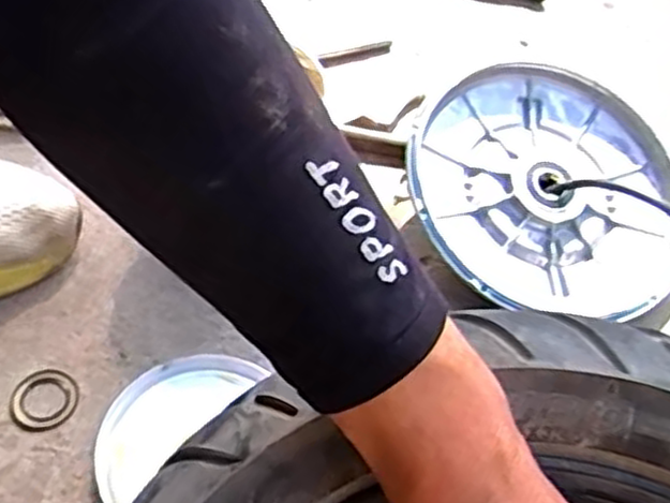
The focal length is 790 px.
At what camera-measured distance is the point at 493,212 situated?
58.6cm

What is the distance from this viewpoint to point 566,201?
587 mm

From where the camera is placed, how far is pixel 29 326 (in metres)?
0.527

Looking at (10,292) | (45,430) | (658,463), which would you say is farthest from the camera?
(10,292)

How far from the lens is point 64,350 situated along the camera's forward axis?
1.696 ft

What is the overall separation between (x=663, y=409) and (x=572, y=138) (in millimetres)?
389

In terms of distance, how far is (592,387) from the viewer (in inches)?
11.56

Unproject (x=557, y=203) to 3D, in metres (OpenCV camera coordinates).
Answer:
(0.167, -0.036, 0.589)

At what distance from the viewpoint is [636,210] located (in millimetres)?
606

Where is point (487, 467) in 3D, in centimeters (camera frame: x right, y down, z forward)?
(4.7, 6.6, 24.1)

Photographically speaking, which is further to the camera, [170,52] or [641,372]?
[641,372]

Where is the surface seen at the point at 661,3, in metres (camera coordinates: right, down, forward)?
(0.358, -0.271, 0.860)

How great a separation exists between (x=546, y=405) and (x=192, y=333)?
0.974 feet

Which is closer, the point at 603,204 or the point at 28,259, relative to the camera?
the point at 28,259

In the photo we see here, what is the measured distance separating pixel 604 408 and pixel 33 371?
1.203ft

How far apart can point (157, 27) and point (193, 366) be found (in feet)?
1.082

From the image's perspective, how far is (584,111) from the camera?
2.102 feet

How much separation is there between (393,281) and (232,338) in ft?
1.039

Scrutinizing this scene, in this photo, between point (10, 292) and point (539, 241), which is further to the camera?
point (539, 241)

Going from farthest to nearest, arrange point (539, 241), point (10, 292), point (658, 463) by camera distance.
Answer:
point (539, 241), point (10, 292), point (658, 463)

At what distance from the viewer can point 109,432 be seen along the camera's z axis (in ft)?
1.575

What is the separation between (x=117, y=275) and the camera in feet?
1.828

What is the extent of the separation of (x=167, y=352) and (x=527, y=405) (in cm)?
29.1
